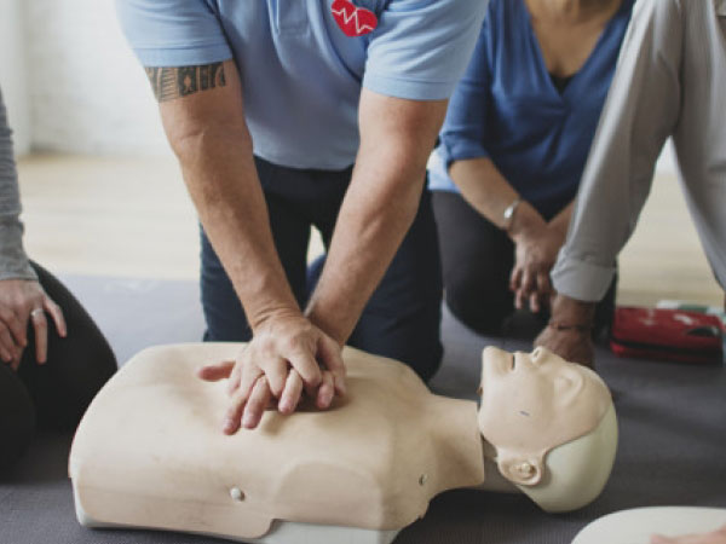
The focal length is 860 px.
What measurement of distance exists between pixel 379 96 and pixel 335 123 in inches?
10.3

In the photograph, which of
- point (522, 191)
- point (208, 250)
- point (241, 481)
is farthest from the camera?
point (522, 191)

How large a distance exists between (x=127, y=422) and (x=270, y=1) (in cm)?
71

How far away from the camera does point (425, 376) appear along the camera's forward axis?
1.83 meters

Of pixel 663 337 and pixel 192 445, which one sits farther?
pixel 663 337

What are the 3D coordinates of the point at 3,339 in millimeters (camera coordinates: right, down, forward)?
(-624, 116, 1470)

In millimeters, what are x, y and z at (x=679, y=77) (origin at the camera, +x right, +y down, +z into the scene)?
(579, -356, 1613)

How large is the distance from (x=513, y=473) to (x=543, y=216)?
3.25 ft

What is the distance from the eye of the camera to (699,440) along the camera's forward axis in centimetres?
168

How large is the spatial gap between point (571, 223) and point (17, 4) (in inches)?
127

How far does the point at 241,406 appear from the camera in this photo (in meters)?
1.24

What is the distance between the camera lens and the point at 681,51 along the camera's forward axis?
1.59m

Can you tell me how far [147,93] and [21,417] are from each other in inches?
115

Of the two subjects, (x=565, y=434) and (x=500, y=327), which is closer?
(x=565, y=434)

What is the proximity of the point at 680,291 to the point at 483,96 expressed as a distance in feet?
3.16

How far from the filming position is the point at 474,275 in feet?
6.97

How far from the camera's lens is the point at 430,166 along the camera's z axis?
2639 mm

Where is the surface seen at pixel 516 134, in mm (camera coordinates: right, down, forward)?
(364, -328, 2080)

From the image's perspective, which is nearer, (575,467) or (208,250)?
(575,467)

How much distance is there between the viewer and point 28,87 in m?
4.07

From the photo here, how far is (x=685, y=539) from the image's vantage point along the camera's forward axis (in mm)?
998

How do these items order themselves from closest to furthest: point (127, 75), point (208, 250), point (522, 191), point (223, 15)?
point (223, 15) < point (208, 250) < point (522, 191) < point (127, 75)

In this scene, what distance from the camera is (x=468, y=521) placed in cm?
137
